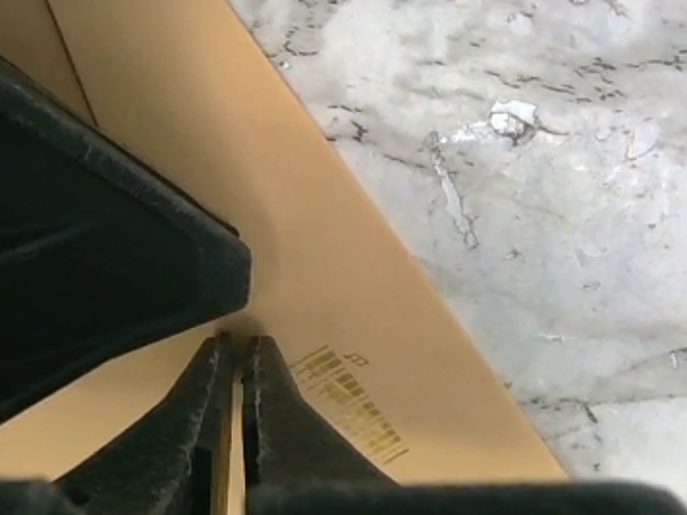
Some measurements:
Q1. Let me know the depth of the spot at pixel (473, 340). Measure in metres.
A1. It's 0.153 metres away.

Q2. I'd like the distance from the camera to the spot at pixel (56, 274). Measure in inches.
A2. 4.2 inches.

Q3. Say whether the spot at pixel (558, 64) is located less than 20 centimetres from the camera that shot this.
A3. Yes.

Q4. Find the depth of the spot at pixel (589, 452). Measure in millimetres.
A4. 168 millimetres, roughly.

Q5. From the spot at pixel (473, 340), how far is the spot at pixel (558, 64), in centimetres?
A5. About 5.5 centimetres.

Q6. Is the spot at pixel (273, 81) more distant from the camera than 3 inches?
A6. Yes.

